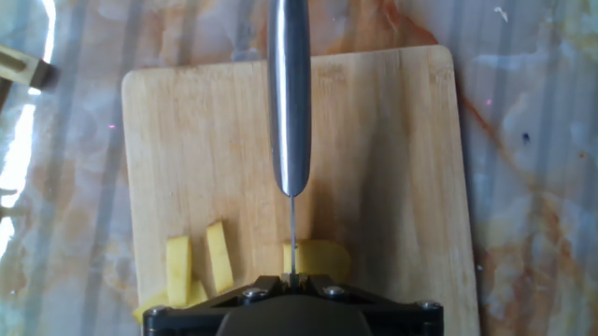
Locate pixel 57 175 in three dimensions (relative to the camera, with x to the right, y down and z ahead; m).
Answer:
(-0.176, 0.008, 0.305)

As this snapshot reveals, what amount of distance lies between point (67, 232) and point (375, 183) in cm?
22.3

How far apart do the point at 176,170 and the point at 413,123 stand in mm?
170

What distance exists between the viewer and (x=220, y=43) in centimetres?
31.4

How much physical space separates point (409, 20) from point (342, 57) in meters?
0.07

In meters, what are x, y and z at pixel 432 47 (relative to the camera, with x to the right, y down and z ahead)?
(0.094, -0.084, 0.305)

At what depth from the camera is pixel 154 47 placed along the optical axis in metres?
0.31

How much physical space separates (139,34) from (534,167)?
31.3cm

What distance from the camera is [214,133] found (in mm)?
293

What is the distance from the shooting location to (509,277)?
0.32 meters

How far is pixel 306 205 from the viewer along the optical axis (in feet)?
0.97

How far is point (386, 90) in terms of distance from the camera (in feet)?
0.99

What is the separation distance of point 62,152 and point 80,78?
5.5 cm

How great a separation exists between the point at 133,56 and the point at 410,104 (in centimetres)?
20.5

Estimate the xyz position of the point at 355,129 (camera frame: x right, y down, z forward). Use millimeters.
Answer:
(38, -25, 300)

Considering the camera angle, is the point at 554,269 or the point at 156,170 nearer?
the point at 156,170

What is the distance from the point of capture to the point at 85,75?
30.8cm

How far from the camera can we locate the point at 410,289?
30.0cm

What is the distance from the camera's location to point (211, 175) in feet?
0.96

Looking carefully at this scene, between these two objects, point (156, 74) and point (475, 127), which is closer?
point (156, 74)

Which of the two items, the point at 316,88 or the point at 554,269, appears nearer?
the point at 316,88
